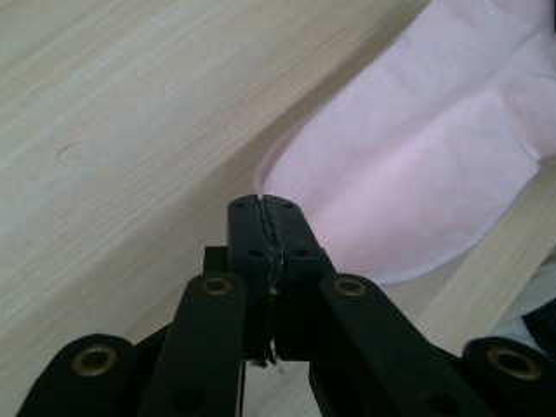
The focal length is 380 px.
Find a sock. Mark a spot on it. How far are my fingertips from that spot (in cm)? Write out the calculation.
Where the fingertips would meet: at (259, 233), depth: about 11.4 cm
Sock: at (424, 148), depth: about 16.3 cm
Forward = object depth - fingertip depth = 16.3 - 11.4 = 4.9 cm
Right of the fingertips: about 7.6 cm
Down from the fingertips: about -3.4 cm
Distance = sqrt(forward^2 + right^2 + down^2) = sqrt(4.9^2 + 7.6^2 + (-3.4)^2) = 9.7 cm
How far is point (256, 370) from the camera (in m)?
0.145
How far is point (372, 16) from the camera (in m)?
0.198
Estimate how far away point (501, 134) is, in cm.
16.5
